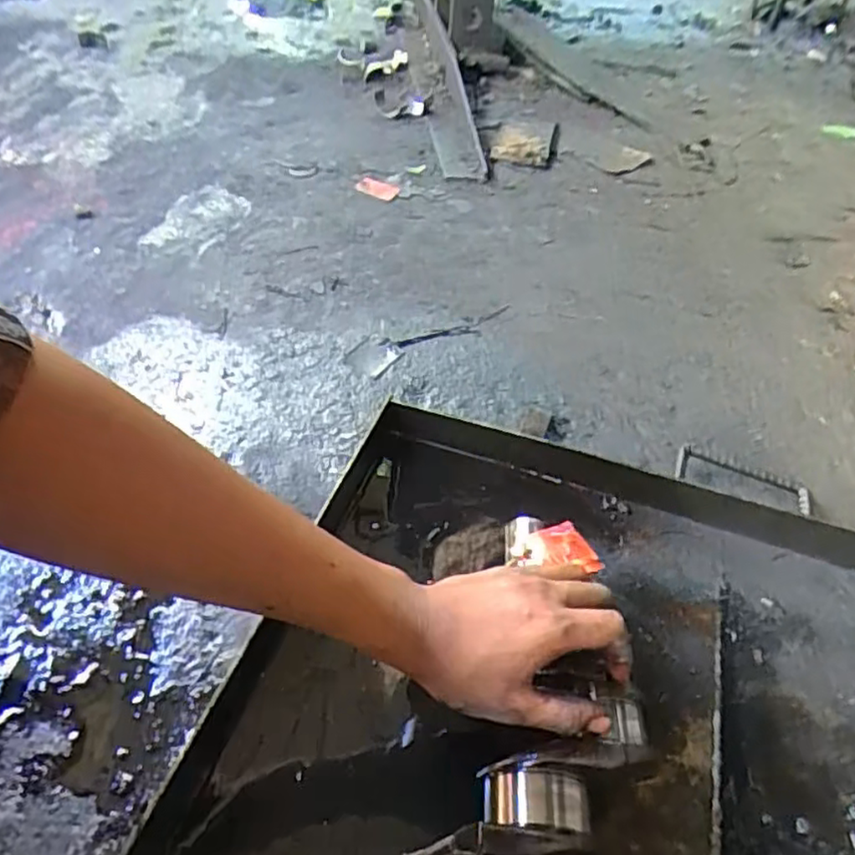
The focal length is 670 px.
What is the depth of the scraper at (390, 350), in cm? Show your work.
Edges: (361, 373), (507, 305)
True size ≈ 19.9 cm
Apparent size = √((507 - 361)² + (373 - 305)²) = 161 px
Depth = focal length × true size / apparent size = 670 × 19.9 / 161 = 82.8 cm
